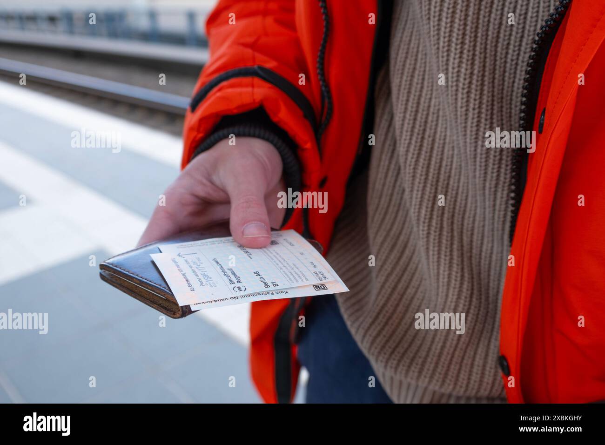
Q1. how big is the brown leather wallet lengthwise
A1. Maybe 4.4 inches.

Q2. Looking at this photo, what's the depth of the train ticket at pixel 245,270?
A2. I'd estimate 16.9 inches.

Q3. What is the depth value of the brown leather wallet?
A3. Roughly 16.5 inches from the viewpoint.

